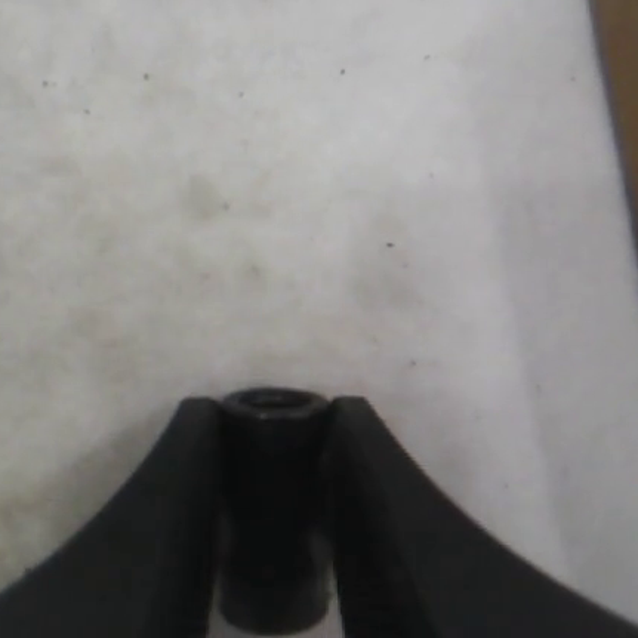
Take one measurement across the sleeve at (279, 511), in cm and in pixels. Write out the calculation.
Physical span ≈ 1.4 cm
Edges: (225, 511), (323, 511)
Span in pixels = 323 − 225 = 98 px
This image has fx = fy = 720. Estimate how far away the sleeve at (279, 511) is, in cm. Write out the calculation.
Distance = focal length × physical span / span in pixels = 720 × 1.4 / 98 = 10.3 cm
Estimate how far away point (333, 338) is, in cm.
12.5
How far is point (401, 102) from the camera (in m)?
0.127
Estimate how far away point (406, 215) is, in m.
0.127
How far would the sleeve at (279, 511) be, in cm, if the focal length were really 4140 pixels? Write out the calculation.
Distance = focal length × physical span / span in pixels = 4140 × 1.4 / 98 = 59.1 cm
